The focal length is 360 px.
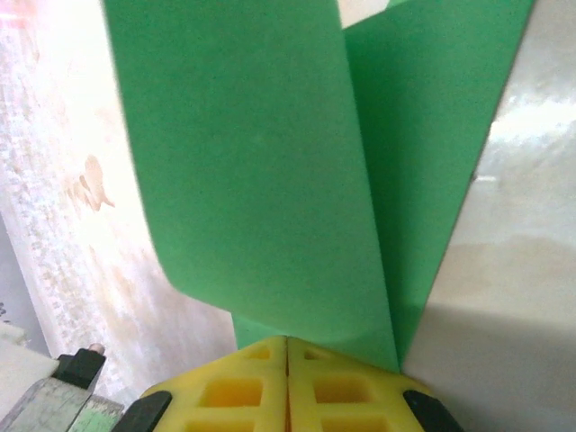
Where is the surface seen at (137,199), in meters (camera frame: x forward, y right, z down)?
(0.141, -0.060, -0.008)

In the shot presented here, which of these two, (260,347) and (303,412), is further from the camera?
(260,347)

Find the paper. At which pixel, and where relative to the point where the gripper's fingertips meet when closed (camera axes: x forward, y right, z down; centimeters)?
(261, 171), offset (-3.9, -0.5, -4.3)

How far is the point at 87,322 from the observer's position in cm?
28.7

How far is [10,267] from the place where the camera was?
59.9 cm

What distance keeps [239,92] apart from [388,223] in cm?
3.3

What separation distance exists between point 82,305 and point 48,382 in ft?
0.730

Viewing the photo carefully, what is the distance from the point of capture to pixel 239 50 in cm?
4.9

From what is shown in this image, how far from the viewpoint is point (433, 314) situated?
62 mm

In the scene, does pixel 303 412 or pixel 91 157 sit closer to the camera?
pixel 303 412

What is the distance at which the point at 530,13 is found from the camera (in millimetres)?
41

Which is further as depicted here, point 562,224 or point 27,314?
point 27,314

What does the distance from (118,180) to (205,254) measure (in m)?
0.109

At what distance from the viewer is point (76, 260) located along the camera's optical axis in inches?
9.95

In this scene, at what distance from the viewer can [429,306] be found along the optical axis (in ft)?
0.202

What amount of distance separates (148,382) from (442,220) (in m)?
0.207

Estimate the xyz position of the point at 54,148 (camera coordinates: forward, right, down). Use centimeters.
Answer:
(21.2, -14.1, -4.3)

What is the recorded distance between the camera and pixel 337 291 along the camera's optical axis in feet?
0.211
